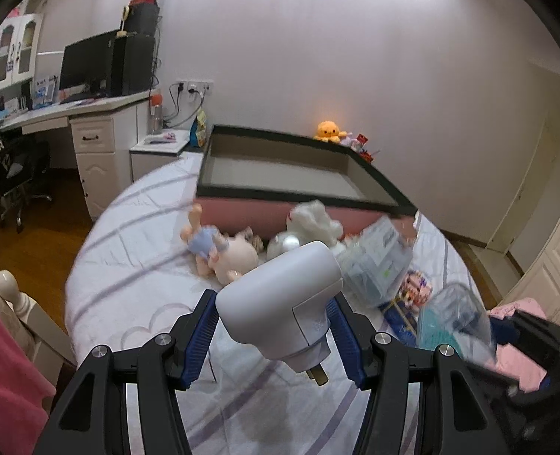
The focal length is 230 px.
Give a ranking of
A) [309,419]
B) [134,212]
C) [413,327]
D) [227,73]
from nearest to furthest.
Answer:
1. [309,419]
2. [413,327]
3. [134,212]
4. [227,73]

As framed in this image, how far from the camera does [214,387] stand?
0.377 ft

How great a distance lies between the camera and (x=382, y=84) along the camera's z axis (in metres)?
1.21

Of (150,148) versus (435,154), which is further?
(435,154)

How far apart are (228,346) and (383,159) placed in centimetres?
173.0

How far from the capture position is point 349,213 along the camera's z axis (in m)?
0.25

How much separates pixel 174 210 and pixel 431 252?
0.37 m

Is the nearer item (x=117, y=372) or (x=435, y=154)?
(x=117, y=372)

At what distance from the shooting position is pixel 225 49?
105.2cm

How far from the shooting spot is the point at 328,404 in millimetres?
119

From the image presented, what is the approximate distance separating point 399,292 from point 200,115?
134.3 centimetres

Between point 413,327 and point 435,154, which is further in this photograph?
point 435,154

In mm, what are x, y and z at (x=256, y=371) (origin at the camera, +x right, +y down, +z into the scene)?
(-15, 96, 131)

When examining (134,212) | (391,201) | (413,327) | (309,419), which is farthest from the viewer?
(391,201)

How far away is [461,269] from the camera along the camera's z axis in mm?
291

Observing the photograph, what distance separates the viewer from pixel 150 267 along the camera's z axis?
0.577 feet

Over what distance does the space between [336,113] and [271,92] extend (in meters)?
0.44

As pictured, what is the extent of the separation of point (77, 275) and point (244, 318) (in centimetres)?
18.3

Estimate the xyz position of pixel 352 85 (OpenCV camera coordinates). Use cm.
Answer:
(47.9, -92.0, 122.6)

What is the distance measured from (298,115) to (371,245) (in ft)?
4.52

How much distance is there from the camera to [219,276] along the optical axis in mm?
175

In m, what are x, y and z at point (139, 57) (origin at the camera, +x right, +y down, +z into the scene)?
(-0.762, -0.957, 0.824)

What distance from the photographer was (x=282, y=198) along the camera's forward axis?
223 millimetres
